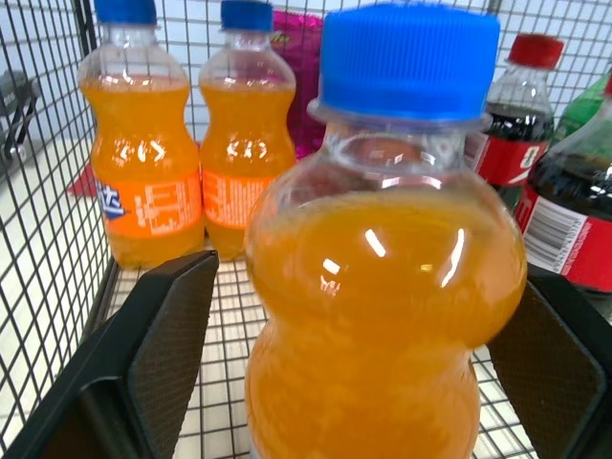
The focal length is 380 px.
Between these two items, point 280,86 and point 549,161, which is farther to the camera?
point 280,86

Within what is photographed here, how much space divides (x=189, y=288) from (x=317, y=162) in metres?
0.038

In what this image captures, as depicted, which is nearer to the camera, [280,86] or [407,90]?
[407,90]

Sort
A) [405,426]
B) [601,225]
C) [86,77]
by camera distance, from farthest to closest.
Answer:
[86,77]
[601,225]
[405,426]

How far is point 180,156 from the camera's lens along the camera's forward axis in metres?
0.225

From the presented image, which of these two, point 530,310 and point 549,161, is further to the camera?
point 549,161

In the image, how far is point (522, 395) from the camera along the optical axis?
0.077 m

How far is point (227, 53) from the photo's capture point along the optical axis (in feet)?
0.704

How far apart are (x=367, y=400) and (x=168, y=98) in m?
0.196

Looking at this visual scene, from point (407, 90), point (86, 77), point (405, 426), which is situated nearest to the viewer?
point (407, 90)

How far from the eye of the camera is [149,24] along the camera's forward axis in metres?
0.199

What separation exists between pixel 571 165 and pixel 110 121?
0.230m

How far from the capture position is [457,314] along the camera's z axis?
61mm

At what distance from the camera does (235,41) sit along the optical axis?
21.1 cm

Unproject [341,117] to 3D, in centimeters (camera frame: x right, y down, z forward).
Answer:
(0.6, -1.9, 6.4)

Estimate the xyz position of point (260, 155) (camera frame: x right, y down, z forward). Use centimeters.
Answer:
(-2.8, -4.6, 23.3)

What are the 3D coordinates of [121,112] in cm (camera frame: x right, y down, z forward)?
(-9.9, -6.4, 20.3)

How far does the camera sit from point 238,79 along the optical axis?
0.213 m

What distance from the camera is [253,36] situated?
212 millimetres

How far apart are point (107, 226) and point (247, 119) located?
0.361 feet

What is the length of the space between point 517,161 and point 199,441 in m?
0.252

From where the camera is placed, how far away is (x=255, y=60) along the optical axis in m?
0.217
